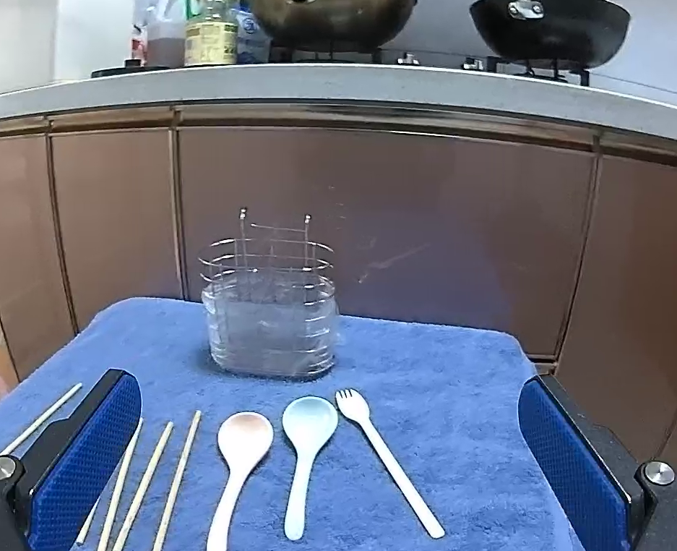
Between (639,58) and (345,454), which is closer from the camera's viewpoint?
(345,454)

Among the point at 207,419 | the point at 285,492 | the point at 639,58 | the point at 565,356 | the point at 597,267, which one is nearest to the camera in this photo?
the point at 285,492

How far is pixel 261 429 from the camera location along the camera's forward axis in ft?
1.24

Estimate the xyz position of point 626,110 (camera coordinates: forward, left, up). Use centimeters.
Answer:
(44.8, -36.7, 20.1)

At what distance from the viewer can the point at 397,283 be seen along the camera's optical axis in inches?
23.59

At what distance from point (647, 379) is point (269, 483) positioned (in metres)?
0.61

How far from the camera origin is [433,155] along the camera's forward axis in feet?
1.73

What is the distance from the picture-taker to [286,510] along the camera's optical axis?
12.58 inches

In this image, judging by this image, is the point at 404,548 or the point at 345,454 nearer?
the point at 404,548

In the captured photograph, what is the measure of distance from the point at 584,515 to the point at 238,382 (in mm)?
445

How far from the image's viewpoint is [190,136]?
1.857 ft

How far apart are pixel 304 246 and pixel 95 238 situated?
36.1cm

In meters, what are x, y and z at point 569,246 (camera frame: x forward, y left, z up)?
(0.539, -0.310, 0.034)

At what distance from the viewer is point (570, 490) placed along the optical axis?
0.08m

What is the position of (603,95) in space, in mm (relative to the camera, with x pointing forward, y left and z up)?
(448, -331, 217)

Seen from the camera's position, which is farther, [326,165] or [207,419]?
[326,165]

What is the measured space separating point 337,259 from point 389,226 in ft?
0.28

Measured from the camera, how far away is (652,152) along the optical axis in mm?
469

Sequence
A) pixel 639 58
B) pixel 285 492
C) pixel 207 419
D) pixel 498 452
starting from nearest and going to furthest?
pixel 285 492
pixel 498 452
pixel 207 419
pixel 639 58

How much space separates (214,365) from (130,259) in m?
0.27

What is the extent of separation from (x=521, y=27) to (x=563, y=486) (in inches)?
29.58

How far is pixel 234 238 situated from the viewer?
2.013 ft

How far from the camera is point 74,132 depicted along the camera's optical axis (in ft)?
1.94
